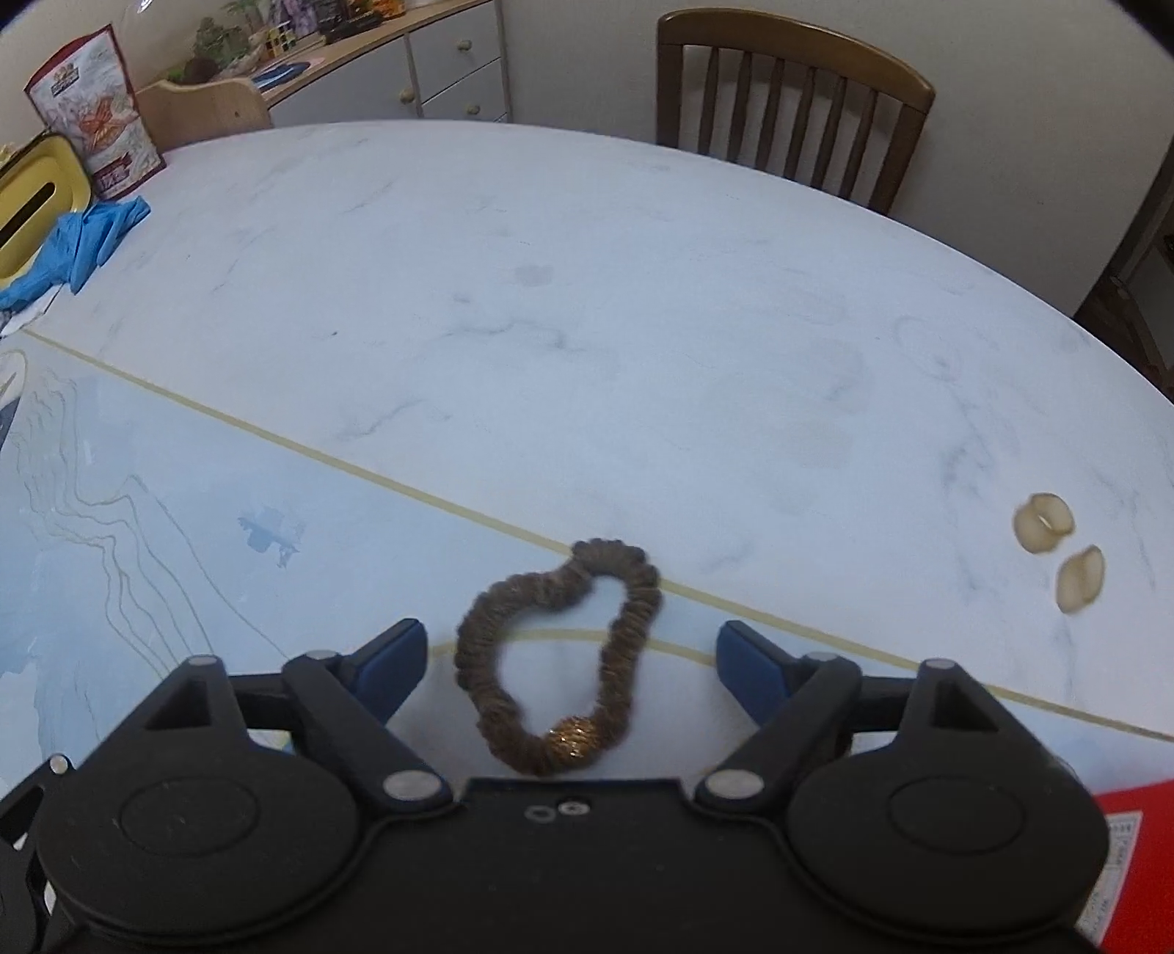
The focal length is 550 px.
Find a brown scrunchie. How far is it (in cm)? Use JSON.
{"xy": [577, 740], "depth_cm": 15.4}
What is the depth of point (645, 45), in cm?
72.8
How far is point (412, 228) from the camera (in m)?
0.293
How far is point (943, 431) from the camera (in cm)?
21.7
